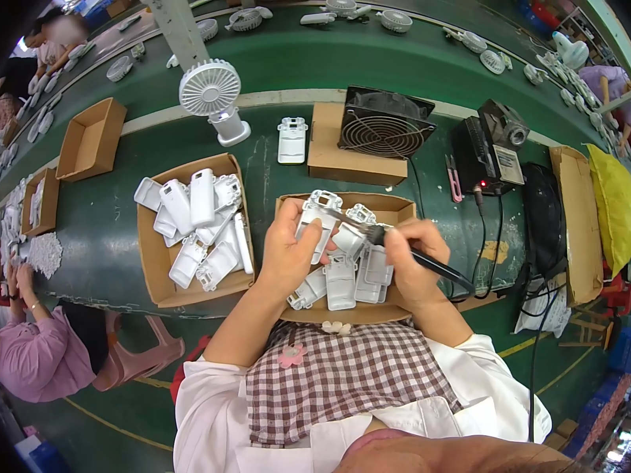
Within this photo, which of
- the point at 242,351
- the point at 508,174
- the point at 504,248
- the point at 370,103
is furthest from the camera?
the point at 504,248

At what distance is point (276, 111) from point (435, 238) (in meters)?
0.369

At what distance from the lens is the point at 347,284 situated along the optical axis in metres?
0.387

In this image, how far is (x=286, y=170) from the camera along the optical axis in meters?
0.422

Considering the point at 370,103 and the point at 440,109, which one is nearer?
the point at 370,103

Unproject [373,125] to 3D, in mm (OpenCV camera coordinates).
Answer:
(76, -148, 293)

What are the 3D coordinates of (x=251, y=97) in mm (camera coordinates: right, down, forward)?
(-135, -287, 433)

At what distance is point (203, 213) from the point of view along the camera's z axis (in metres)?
0.351

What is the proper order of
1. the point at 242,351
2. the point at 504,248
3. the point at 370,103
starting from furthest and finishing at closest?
the point at 504,248, the point at 242,351, the point at 370,103

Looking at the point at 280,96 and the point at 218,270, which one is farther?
the point at 280,96

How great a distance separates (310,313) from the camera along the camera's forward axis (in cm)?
37.9

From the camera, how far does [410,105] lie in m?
0.267

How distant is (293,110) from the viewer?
1.387 feet

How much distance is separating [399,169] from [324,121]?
0.150 meters

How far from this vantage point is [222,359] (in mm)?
308

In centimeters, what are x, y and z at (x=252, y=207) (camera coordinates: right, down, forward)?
(-11.1, -5.1, 41.8)

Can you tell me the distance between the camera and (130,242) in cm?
39.9

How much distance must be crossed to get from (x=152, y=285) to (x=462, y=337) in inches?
20.79

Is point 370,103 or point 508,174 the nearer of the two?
point 370,103

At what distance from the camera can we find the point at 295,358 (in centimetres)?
26.5

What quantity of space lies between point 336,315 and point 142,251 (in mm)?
343

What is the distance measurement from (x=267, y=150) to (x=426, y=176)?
0.310 meters

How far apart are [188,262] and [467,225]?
0.541 m
